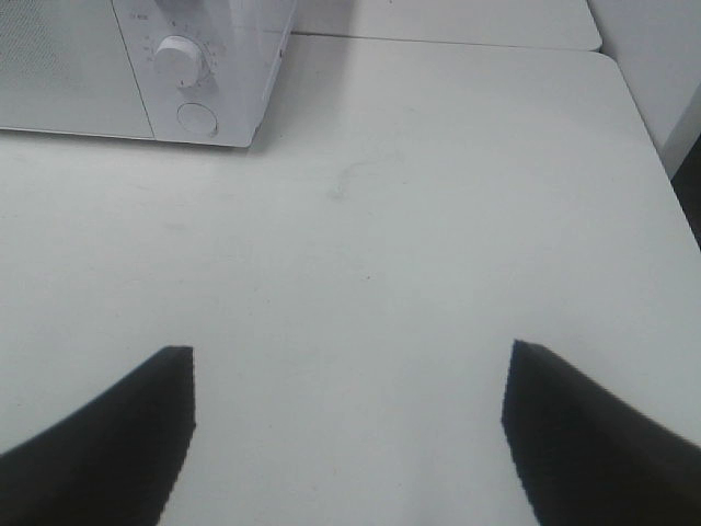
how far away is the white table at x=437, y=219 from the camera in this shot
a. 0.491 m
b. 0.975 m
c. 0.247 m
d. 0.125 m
a. 0.491 m

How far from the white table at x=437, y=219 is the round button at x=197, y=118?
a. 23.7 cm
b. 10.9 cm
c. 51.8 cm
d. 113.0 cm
a. 23.7 cm

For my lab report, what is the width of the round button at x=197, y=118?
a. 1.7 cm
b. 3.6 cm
b. 3.6 cm

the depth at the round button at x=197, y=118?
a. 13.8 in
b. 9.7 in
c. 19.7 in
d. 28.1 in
c. 19.7 in

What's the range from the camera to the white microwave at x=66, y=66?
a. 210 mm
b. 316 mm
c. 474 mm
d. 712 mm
c. 474 mm

